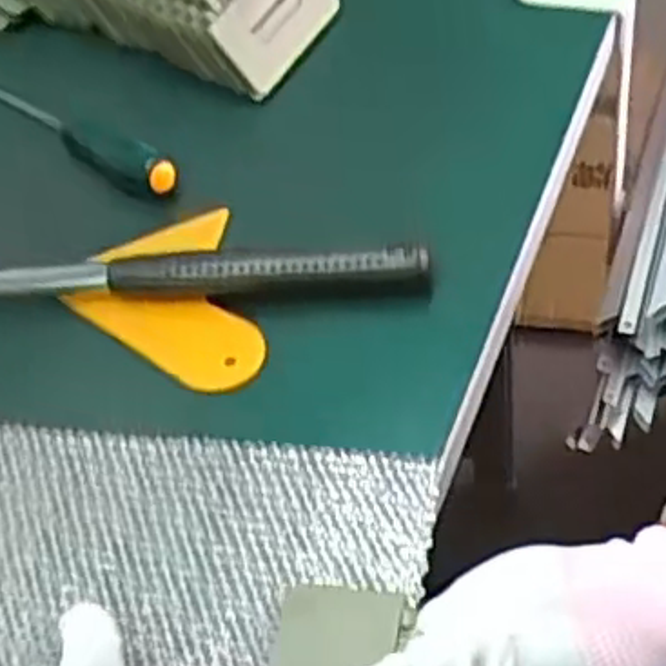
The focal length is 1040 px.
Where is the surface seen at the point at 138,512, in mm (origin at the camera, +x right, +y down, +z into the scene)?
(-71, 67, 389)

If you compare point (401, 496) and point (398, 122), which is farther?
point (398, 122)

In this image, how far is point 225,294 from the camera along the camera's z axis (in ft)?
1.48

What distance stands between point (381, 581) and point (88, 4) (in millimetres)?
369

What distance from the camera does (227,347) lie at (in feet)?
1.43

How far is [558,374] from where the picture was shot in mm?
1298

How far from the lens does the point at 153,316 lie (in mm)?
455

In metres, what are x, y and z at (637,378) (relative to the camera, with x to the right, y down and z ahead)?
(0.180, 0.026, 0.601)

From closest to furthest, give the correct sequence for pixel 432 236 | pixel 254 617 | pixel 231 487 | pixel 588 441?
pixel 254 617 < pixel 231 487 < pixel 588 441 < pixel 432 236

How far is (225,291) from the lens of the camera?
1.478 ft

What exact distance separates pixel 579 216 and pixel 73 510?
3.493 feet

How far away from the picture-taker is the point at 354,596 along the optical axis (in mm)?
348

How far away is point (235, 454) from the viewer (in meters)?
0.39

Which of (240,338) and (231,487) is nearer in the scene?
(231,487)

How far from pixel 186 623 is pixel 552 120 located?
14.46 inches

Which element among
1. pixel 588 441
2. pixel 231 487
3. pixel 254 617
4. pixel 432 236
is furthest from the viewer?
pixel 432 236

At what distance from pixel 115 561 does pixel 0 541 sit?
46 millimetres

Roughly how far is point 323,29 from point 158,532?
12.35 inches

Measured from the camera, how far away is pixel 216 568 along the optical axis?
368mm

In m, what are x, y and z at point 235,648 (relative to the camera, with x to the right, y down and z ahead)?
(-0.033, 0.106, 0.345)

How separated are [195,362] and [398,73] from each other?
239 millimetres

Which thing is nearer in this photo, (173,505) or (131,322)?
(173,505)

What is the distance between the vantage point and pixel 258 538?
1.224ft
